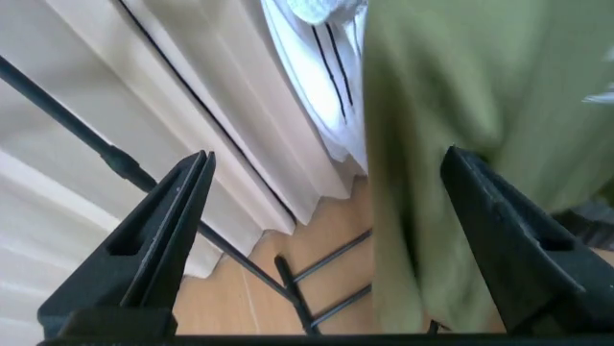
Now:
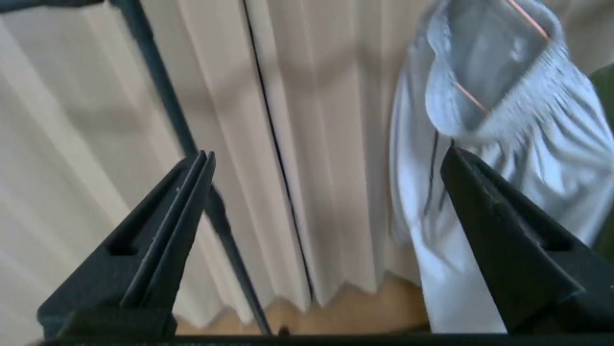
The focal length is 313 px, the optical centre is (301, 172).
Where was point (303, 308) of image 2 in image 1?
[290, 233]
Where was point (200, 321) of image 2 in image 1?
[202, 273]
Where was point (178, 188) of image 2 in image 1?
on the gripper
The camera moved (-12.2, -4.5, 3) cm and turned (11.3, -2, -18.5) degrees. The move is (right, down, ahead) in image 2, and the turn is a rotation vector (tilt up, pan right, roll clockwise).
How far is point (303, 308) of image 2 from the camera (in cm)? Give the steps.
Same point in image 1: (290, 233)
Lens distortion: small
With the camera's turn undone = (290, 233) rotated by (-11.3, 2, 18.5) degrees = (270, 294)
Shift in x = 270 - 303 = -33 px
Pixels from centre = 270 - 301 = -31 px
Depth = (focal length * move right - pixels from centre * move ahead) / shift = (313 * (-12.2) - (-31) * 3) / (-33) = (-3818.6 - (-93)) / (-33) = -3725.6 / (-33) = 112.9 cm
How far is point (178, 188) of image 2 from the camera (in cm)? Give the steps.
Same point in image 1: it moves with the camera, so can't triangulate
Depth by eye ~ 12.4 cm
